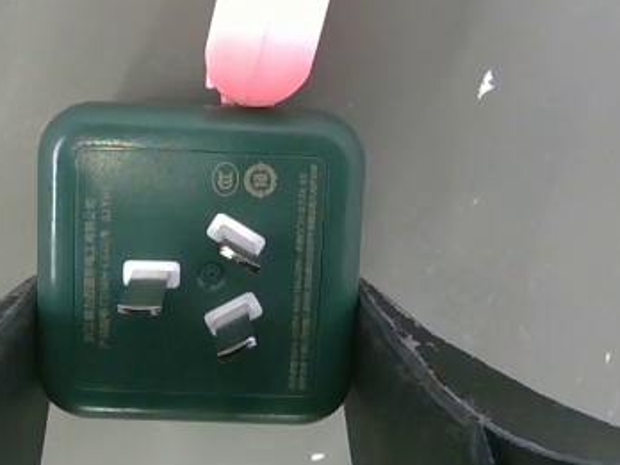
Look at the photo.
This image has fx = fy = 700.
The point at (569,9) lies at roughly 17 cm from the camera.
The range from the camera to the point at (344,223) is 12 cm.
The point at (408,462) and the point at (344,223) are 4 cm apart.
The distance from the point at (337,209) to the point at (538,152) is 8 cm.
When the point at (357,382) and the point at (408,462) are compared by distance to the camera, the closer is the point at (408,462).
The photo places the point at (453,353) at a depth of 11 cm.
